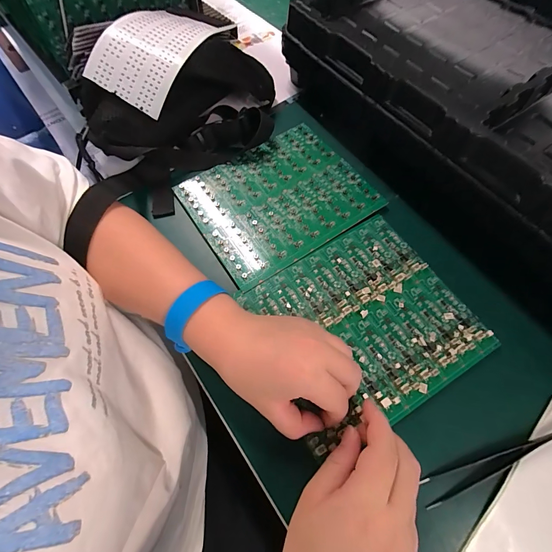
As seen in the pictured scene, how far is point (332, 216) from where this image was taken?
1.119 feet

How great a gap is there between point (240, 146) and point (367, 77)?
169 mm

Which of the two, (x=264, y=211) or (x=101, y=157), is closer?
(x=264, y=211)

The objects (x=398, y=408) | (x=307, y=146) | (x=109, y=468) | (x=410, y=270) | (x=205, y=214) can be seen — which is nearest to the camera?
(x=109, y=468)

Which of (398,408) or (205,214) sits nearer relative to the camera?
(398,408)

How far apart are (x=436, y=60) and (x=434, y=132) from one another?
0.136 m

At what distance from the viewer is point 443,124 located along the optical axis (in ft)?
0.919

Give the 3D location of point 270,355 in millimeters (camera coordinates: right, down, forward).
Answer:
(-4, 57, 215)

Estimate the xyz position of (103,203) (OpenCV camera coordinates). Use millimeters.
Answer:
(-157, -66, 272)

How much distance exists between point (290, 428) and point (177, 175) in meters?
0.321

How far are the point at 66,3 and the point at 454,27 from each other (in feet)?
1.545

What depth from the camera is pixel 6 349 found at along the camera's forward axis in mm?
166

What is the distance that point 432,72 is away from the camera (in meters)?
0.344

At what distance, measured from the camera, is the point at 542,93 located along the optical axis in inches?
12.17

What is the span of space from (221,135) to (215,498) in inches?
18.53

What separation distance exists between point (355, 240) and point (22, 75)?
0.585 meters

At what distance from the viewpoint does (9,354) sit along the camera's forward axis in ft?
0.549

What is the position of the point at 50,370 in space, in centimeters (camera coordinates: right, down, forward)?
(-13.8, 5.8, 18.3)

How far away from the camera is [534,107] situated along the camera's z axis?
31.0 cm

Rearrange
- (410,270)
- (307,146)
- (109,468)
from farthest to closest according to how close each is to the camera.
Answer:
(307,146) → (410,270) → (109,468)

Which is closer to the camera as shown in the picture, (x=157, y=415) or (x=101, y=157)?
(x=157, y=415)

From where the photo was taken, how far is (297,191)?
358mm

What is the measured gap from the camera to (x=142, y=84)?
13.07 inches
